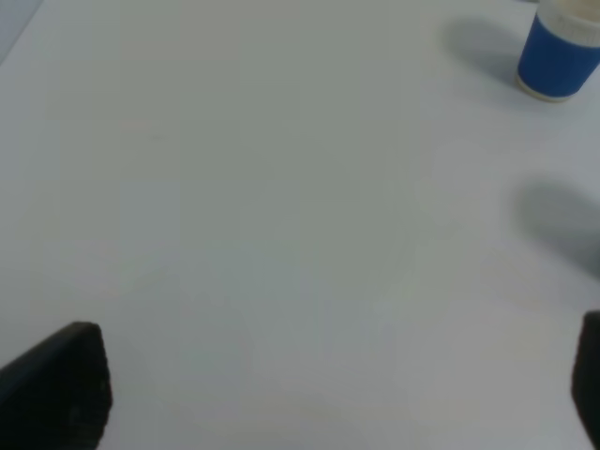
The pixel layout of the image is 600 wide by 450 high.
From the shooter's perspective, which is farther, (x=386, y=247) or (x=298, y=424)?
(x=386, y=247)

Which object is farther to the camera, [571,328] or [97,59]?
[97,59]

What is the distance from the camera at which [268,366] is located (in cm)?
37.6

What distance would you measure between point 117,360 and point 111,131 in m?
0.225

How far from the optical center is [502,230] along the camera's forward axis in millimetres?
463

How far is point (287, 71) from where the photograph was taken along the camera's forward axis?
0.581 meters

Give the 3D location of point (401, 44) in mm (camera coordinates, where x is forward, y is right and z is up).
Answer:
(621, 111, 192)

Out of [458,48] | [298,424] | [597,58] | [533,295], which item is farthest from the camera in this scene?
[458,48]

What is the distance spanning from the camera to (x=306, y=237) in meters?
0.446

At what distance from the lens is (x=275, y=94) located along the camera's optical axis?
557 mm

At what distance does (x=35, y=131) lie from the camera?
50.5cm

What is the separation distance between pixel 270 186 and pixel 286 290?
0.341 feet

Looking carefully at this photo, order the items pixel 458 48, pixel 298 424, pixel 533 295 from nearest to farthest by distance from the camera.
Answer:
pixel 298 424, pixel 533 295, pixel 458 48

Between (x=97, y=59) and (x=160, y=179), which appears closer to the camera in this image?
(x=160, y=179)

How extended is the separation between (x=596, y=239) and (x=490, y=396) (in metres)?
0.176

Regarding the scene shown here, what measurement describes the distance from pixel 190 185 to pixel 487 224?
246 millimetres

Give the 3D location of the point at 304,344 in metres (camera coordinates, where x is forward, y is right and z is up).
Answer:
(0.388, 0.003, -0.083)

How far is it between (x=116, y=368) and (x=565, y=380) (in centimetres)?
29.4

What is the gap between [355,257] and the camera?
0.437 metres

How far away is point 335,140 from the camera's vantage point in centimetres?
52.0

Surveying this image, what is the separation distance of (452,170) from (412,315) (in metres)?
0.158

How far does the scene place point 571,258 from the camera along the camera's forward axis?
448 millimetres

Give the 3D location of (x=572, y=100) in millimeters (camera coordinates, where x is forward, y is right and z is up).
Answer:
(573, 272, 120)
